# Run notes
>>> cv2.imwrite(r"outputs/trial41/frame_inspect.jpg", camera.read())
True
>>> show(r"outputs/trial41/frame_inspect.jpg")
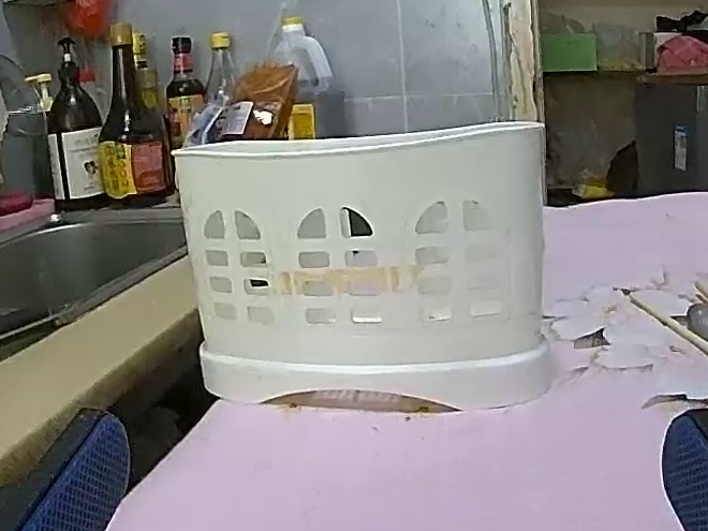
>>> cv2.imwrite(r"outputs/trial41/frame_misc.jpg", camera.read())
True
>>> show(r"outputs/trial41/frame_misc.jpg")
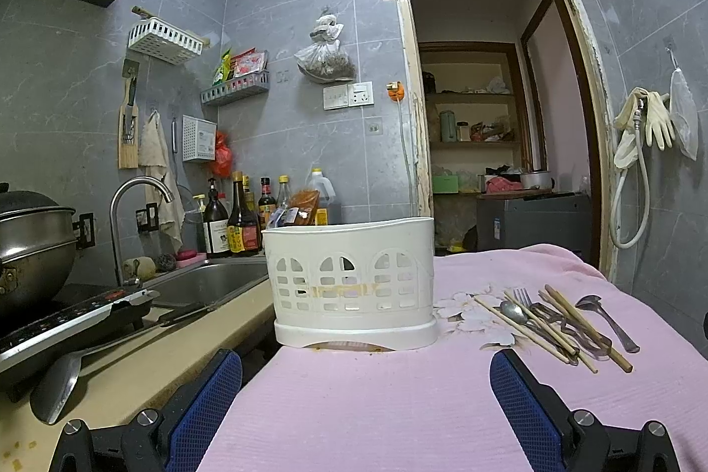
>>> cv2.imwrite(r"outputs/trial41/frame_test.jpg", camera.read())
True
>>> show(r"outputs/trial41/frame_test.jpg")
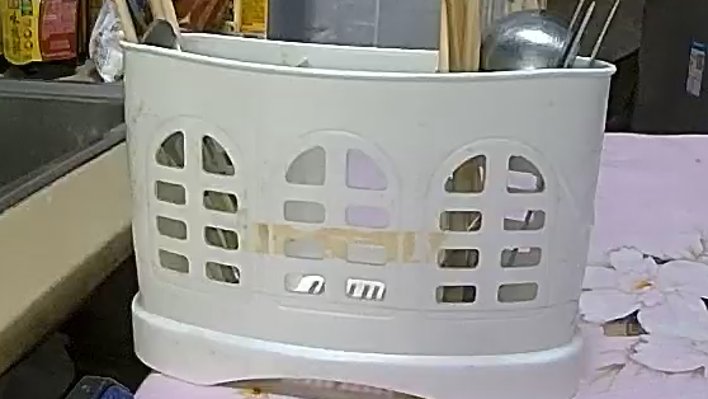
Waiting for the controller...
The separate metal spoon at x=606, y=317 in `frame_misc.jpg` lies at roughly 0.292 meters from the camera.
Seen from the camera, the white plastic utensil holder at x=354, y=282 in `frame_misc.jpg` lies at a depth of 0.298 meters.
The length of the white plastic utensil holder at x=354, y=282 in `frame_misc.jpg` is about 0.174 meters.
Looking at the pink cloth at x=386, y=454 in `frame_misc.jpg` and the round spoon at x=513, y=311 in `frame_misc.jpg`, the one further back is the round spoon.
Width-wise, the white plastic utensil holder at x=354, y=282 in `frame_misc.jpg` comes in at 0.118 meters.
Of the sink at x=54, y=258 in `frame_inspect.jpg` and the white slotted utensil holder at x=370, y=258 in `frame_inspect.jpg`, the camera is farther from the sink.
